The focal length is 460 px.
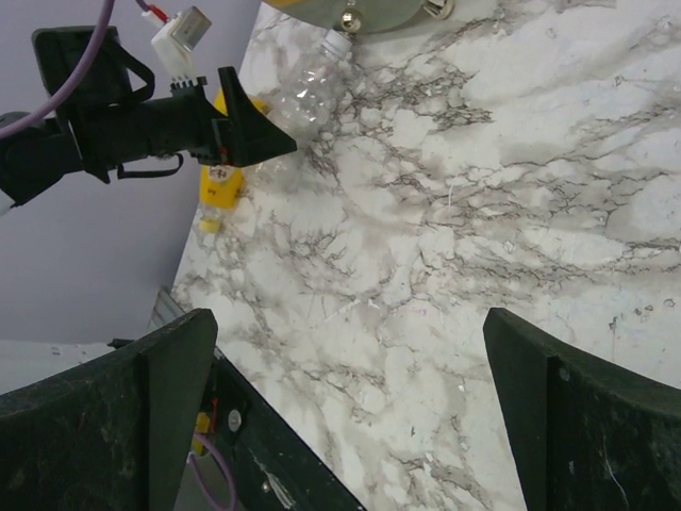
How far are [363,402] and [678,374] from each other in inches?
10.82

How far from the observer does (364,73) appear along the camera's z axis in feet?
1.804

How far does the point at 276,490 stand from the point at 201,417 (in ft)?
0.565

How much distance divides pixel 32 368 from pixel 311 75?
48.3 cm

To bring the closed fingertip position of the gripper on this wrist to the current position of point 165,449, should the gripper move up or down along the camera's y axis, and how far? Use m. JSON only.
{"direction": "down", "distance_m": 0.028}

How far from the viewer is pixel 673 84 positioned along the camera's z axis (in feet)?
0.976

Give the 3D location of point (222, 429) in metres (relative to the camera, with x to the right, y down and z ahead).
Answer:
(-0.159, 0.237, 0.633)

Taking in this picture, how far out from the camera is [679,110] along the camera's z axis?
29.2cm

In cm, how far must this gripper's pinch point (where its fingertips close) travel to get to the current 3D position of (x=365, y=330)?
32.9

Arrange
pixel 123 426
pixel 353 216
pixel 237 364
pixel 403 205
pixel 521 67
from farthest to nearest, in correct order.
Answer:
pixel 237 364
pixel 353 216
pixel 403 205
pixel 521 67
pixel 123 426

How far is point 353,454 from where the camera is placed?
45.3cm

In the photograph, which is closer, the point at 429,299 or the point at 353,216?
the point at 429,299

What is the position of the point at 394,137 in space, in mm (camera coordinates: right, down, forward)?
(58, -126, 492)

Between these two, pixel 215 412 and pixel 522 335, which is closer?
pixel 522 335

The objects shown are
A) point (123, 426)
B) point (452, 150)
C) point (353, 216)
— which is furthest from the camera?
point (353, 216)

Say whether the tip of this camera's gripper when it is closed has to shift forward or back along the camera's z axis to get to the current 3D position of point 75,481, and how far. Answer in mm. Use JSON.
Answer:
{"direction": "back", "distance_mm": 70}

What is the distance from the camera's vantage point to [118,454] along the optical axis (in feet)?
0.303

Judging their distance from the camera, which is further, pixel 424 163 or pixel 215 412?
pixel 215 412

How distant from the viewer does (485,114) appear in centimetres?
40.9

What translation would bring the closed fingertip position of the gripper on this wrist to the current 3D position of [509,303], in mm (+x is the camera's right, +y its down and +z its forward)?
(132, 19, 210)

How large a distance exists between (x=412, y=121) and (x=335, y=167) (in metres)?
0.119

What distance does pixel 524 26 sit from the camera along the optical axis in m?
0.395

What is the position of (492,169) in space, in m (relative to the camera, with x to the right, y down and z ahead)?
(0.132, -0.074, 0.393)

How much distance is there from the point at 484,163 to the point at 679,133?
147mm

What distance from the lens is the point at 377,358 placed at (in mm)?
453

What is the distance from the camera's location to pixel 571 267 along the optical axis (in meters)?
0.327

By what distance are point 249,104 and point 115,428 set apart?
0.444 meters
